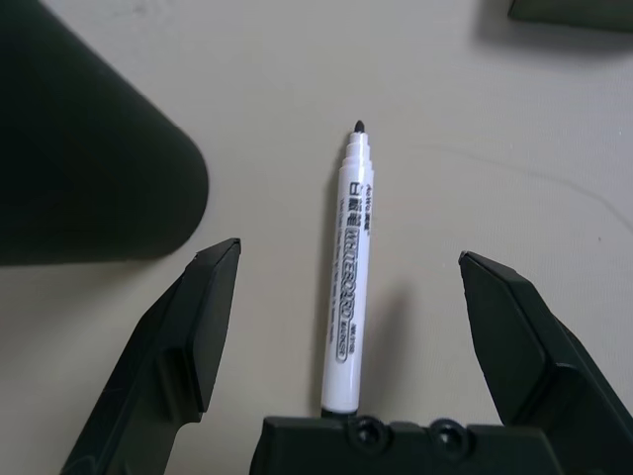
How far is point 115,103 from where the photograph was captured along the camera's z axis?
10.6cm

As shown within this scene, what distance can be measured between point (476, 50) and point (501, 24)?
15 mm

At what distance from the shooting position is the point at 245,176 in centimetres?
16.7

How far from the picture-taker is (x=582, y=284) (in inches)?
5.73

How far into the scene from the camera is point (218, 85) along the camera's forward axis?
0.565ft

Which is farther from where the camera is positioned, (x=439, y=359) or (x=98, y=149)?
(x=439, y=359)

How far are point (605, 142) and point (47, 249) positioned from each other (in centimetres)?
19.3

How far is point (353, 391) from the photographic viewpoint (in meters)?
0.143

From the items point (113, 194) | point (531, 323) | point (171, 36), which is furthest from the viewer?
point (171, 36)

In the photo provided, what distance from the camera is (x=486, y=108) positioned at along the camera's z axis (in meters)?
0.157

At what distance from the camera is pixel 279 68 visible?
0.556ft

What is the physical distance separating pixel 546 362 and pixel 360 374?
0.080 m

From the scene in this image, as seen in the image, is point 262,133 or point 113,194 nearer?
point 113,194

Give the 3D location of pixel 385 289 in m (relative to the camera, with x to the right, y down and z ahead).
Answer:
(0.027, 0.020, 0.155)

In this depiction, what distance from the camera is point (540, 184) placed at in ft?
0.496

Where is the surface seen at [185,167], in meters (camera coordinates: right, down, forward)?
(-0.050, -0.027, 0.149)

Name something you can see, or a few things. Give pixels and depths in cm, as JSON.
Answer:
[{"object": "white marker", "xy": [349, 287], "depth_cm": 14.7}]

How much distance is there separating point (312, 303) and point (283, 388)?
0.036 m
